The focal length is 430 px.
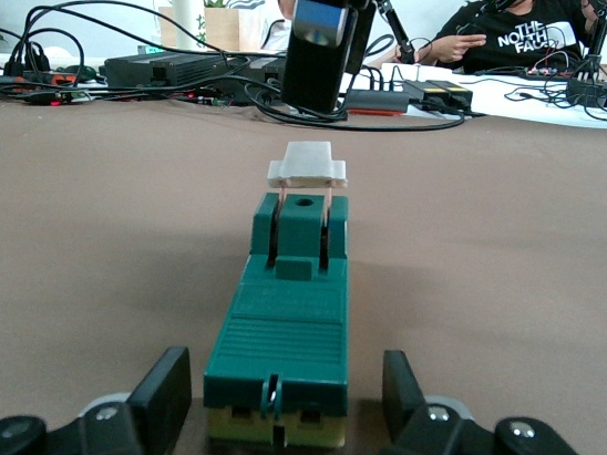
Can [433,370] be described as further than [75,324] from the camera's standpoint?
No

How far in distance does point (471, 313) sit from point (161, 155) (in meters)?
0.325

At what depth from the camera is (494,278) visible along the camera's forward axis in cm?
22.8

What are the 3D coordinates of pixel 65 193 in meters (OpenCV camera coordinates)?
(-0.178, -0.026, 0.328)

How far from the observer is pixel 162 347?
180mm

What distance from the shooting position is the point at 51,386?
161 mm

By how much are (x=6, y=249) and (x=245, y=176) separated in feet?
0.577

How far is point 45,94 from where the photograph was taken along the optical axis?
62.9 cm

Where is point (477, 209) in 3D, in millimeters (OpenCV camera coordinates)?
(128, -13, 309)

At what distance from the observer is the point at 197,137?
1.554ft

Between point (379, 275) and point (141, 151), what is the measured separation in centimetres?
29.8

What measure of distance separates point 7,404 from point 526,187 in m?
0.366

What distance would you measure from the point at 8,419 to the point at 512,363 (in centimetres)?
17.0

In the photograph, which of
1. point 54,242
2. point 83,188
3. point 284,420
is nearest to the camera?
point 284,420

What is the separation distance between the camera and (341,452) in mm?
137

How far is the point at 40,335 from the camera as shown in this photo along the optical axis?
186 millimetres

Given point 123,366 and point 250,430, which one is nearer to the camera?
point 250,430

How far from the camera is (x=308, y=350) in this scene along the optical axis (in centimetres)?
13.8

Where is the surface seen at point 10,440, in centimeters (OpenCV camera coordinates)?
(-6.7, 4.9, 10.2)

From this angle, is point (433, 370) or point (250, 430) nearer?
point (250, 430)

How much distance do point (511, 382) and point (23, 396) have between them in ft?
0.591

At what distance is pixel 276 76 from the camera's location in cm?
65.9

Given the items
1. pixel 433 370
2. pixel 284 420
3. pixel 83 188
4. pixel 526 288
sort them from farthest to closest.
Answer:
pixel 83 188 > pixel 526 288 > pixel 433 370 > pixel 284 420
